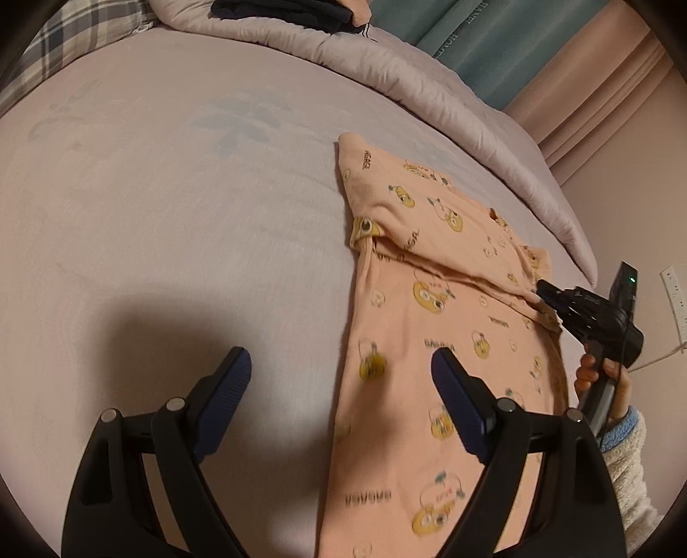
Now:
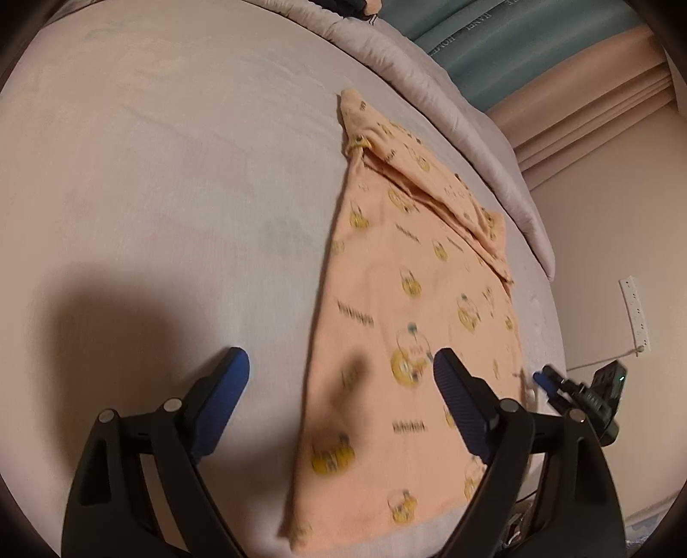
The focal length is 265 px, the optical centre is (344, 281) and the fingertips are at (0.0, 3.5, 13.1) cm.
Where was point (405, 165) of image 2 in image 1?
[432, 246]
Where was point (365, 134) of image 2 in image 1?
[374, 215]
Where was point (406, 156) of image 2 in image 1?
[432, 225]
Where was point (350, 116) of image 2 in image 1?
[352, 183]
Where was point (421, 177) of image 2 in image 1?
[454, 255]
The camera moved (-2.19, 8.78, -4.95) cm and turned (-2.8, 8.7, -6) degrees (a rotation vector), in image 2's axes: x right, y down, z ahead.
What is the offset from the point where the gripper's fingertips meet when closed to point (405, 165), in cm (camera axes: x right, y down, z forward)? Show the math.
Match in image 1: (432, 246)
Lens distortion: too large to triangulate
Estimated depth ~ 24.5 cm
Right of the camera ~ 6.2 cm
Down from the camera ~ -11.8 cm
Offset = (right, down, depth) - fingertips = (6.2, -11.8, 24.5) - (0.0, 3.5, 13.1) = (6.2, -15.3, 11.4) cm
Between the fingers? no
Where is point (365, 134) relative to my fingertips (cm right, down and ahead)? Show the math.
Match in image 1: (374, 215)
Lens distortion: too large to triangulate
Estimated depth ~ 22.5 cm
Right of the camera ~ 2.0 cm
Down from the camera ~ -14.1 cm
Offset = (right, down, depth) - fingertips = (2.0, -14.1, 22.5) - (0.0, 3.5, 13.1) = (2.0, -17.6, 9.4) cm
Between the fingers? no
